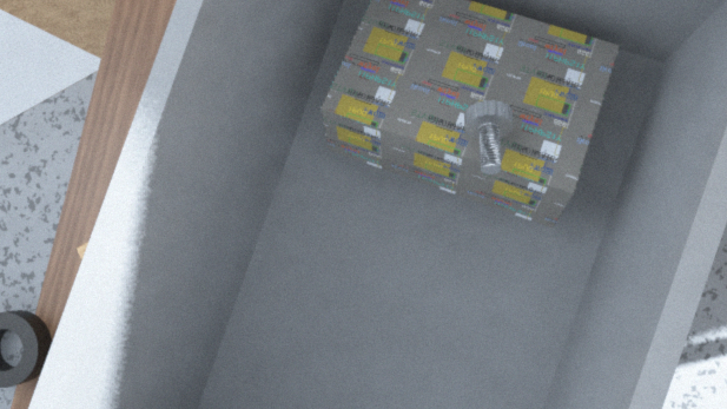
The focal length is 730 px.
> does the spot at (607,123) sit closer to the lens than the bolt at (489,131) does
True or false?
false
> what is distance of the box at (453,67) to the camera
[mm] Roughly is fine. Just the number.
461
> Camera-to-spot at (685,43) range (mm)? Roughly is fine. Just the number.
456
> What's the range from the camera to the spot at (457,256) (mm)? Roughly is fine. Just the number.
528
> Can you tell how far the spot at (68,268) is from the camera (mm)? Roughly is fine. Just the number.
578
> distance camera the spot at (636,57)
[mm] Roughly is fine. Just the number.
516
> Between the spot at (68,268) and the spot at (450,400), how far is it (mm)? Roughly is fine. Just the number.
312
